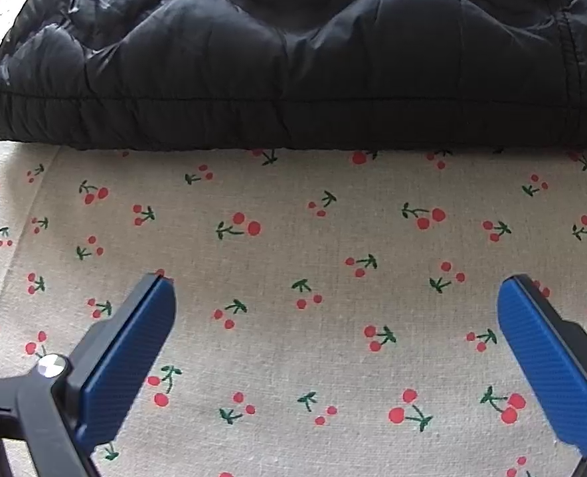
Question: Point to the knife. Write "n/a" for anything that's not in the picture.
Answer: n/a

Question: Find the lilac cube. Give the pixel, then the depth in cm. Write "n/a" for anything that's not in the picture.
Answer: n/a

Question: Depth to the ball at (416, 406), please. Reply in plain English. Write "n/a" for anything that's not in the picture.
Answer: n/a

